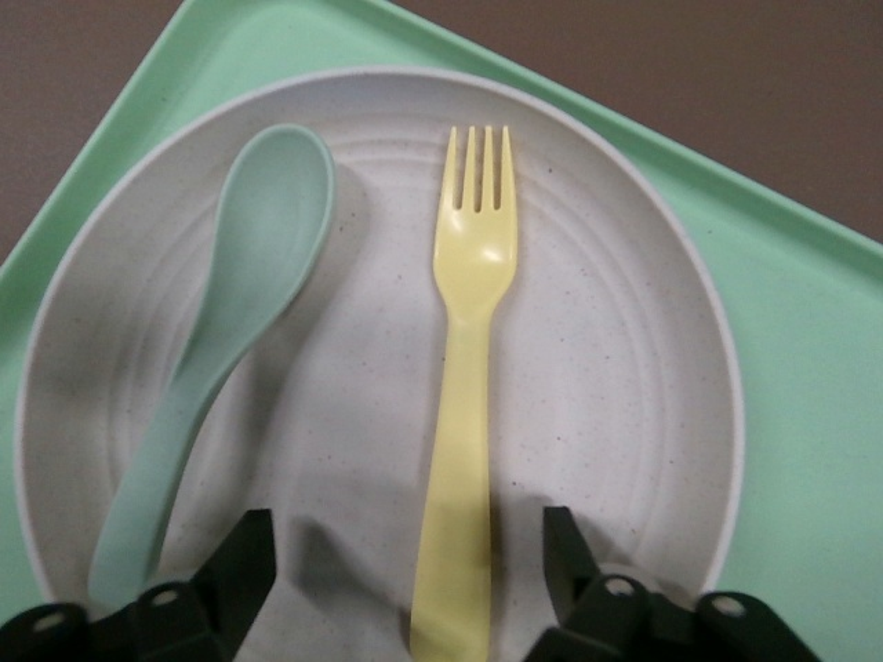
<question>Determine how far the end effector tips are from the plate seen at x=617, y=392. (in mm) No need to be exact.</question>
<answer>75 millimetres</answer>
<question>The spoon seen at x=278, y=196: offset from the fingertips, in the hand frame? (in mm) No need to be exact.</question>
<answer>39 millimetres to the left, then 100 millimetres up, then 6 millimetres forward</answer>
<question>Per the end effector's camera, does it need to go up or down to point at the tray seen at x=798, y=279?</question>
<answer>up</answer>
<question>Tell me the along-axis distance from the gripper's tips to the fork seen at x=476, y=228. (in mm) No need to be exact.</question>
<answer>7 millimetres</answer>
